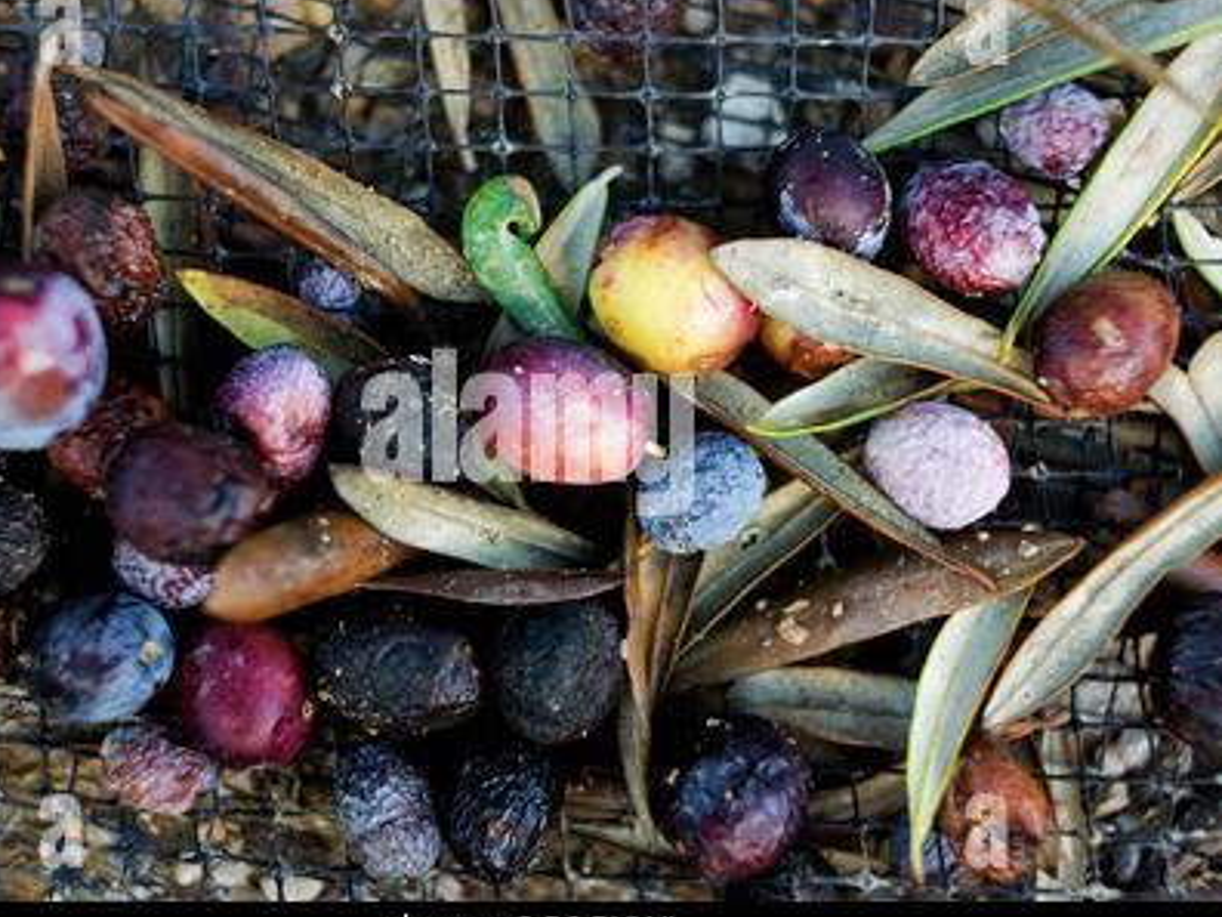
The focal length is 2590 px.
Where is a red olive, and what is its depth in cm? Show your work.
Position in the image: (1106, 344)
Opposite edges: (1053, 399), (1161, 285)
Size in pixels = √((1161 - 1053)² + (399 - 285)²) = 157 px
Real size ≈ 1.9 cm
Depth = focal length × real size / size in pixels = 2590 × 1.9 / 157 = 31.3 cm
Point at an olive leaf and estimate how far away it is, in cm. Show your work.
Position in the image: (291, 192)
Opposite edges: (72, 69), (479, 297)
Size in pixels = √((479 - 72)² + (297 - 69)²) = 467 px
Real size ≈ 5.9 cm
Depth = focal length × real size / size in pixels = 2590 × 5.9 / 467 = 32.7 cm
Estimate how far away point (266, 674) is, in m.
0.318
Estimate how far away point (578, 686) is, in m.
0.317
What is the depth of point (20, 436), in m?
0.303
